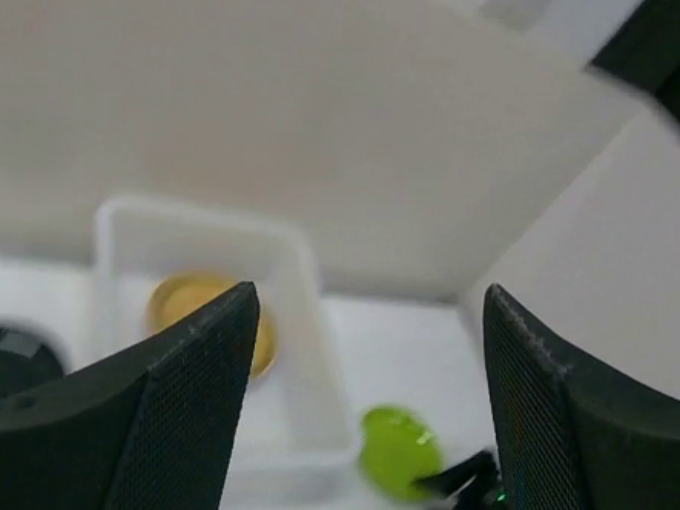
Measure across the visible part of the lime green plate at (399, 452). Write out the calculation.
True size ≈ 13.8 cm
Edge pixels: (398, 499), (405, 408)
Apparent size = √((405 - 398)² + (499 - 408)²) = 91 px
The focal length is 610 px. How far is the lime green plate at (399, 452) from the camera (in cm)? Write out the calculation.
Distance = focal length × true size / apparent size = 610 × 13.8 / 91 = 92.5 cm
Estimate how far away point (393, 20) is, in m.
0.737
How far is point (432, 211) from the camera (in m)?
1.052
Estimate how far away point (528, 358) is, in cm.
9.6
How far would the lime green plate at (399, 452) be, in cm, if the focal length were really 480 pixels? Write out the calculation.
Distance = focal length × true size / apparent size = 480 × 13.8 / 91 = 72.8 cm
